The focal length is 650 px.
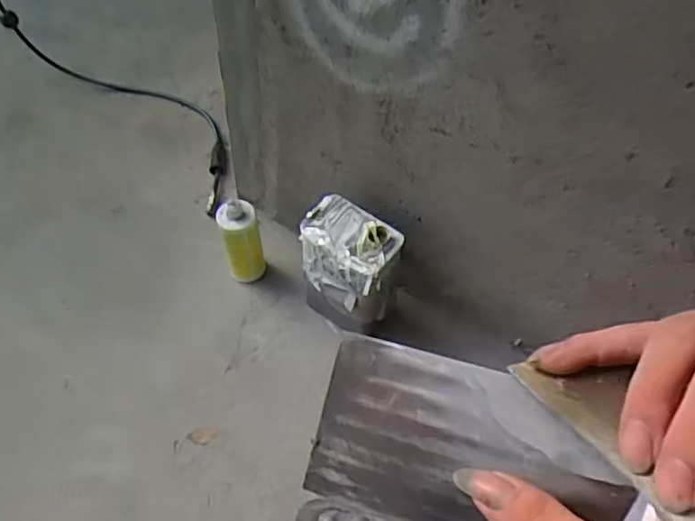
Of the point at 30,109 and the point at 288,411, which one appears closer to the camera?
the point at 288,411

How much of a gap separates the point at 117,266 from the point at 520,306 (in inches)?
34.09

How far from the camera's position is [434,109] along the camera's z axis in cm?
104.4

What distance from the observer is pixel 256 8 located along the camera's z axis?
1049mm

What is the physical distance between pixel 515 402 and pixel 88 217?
1.38 metres

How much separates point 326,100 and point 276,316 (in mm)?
495

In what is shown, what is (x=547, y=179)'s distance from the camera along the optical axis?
106.0 centimetres

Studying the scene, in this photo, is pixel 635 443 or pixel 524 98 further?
pixel 524 98

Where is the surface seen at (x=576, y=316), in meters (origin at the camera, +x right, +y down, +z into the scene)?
(0.424, 0.104, 1.196)

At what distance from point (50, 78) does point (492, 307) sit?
1.20 metres

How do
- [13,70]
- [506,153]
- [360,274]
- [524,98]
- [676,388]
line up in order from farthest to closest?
[13,70] → [360,274] → [506,153] → [524,98] → [676,388]

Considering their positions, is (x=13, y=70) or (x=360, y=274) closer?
(x=360, y=274)

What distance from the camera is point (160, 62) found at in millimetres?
1707

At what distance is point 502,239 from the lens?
1.21 metres

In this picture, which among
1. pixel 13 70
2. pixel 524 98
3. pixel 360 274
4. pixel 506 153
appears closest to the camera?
pixel 524 98

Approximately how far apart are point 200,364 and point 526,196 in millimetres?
735

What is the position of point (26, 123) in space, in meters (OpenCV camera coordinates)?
(-0.773, -0.331, 1.566)

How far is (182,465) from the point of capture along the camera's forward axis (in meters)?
1.23

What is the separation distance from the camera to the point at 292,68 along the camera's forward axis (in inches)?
44.14

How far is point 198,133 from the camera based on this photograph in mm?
1557

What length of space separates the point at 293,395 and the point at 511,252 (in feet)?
1.69

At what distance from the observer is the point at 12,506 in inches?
44.18

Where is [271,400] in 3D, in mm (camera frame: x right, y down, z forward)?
(-152, 282, 1304)
